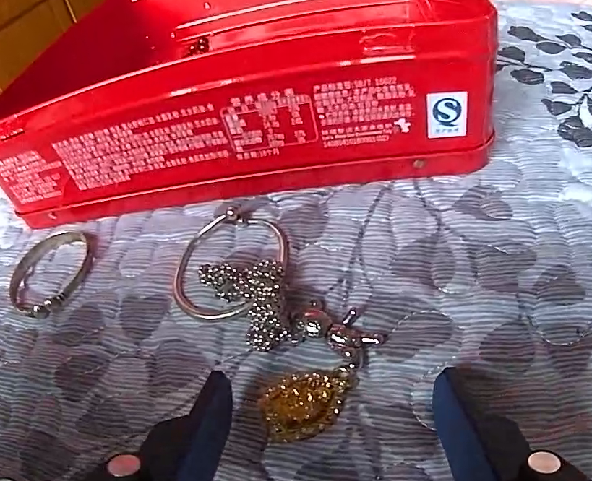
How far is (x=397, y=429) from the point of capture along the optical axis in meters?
0.113

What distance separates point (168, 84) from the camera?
0.151 meters

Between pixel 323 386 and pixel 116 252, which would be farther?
pixel 116 252

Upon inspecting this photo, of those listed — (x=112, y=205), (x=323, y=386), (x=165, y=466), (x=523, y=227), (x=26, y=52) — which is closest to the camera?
(x=165, y=466)

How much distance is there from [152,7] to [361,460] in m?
0.372

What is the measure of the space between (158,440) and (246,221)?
11.0 cm

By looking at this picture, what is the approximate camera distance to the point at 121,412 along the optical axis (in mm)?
134

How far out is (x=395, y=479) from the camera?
0.341 ft

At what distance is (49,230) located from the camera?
0.214 meters

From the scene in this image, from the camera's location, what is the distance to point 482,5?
13.9 cm

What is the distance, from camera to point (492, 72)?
0.471 ft

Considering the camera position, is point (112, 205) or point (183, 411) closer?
point (183, 411)

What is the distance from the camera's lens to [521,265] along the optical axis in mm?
139

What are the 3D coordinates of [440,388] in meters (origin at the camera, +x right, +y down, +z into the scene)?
(0.037, 0.038, 0.105)

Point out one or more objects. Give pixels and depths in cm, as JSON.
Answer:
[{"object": "bedspread", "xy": [586, 242], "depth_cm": 13.9}]

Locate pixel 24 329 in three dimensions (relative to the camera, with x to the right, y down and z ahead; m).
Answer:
(-0.123, 0.038, 0.170)

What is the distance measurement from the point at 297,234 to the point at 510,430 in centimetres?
11.1

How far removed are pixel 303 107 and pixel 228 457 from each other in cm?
12.1
